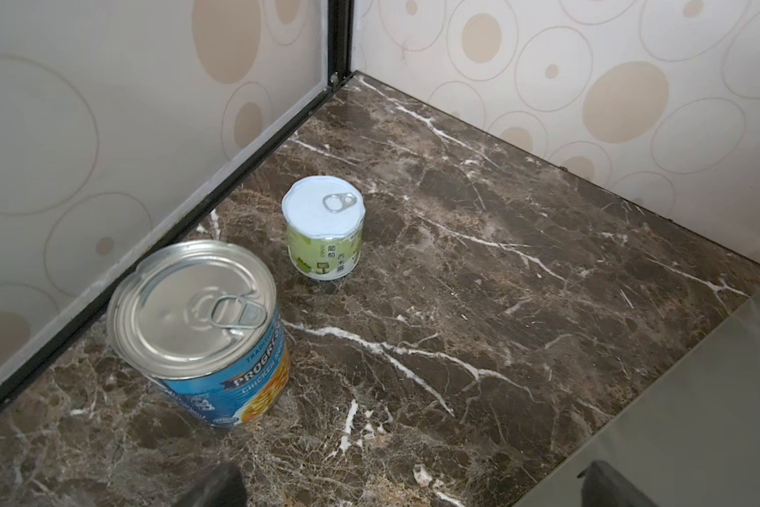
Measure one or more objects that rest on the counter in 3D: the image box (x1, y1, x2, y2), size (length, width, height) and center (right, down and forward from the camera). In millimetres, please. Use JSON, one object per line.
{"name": "blue soup can", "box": [107, 240, 289, 427], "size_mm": [88, 82, 111], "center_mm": [-110, 65, 247]}
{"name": "small green can", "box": [282, 176, 366, 280], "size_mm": [78, 71, 61], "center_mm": [-55, -15, 351]}

